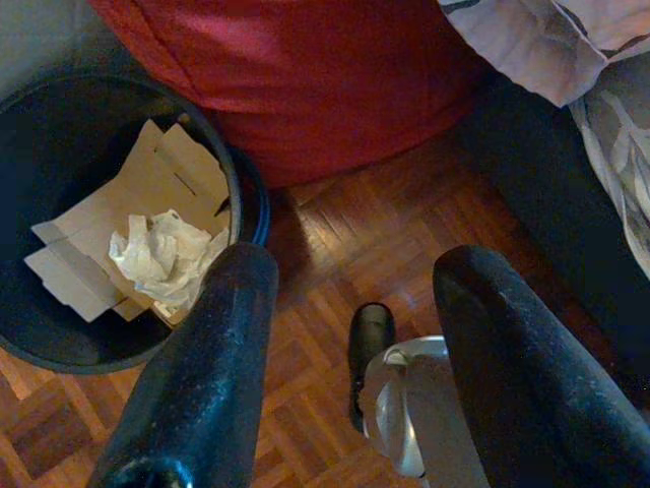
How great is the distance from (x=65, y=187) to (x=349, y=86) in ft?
1.25

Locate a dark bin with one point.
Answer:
[238,193]

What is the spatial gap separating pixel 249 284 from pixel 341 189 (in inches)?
23.10

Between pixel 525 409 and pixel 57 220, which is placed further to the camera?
pixel 57 220

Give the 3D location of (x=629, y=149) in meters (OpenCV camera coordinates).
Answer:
(0.263, -0.081, 0.347)

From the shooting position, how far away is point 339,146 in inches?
21.54

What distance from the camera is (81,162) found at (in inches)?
20.23

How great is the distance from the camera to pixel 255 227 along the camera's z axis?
431mm

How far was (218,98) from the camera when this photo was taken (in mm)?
383

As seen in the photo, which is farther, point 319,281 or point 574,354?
point 319,281

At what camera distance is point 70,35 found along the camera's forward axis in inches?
15.33

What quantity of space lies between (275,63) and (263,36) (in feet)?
0.12

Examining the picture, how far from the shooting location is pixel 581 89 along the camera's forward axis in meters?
0.31

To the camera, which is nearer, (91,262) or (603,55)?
(603,55)

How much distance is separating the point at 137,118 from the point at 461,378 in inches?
19.40

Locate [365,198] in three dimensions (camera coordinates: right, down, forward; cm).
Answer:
(6.6, -7.2, 65.3)

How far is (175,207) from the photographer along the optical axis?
54.5 cm

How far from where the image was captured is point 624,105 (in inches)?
13.12
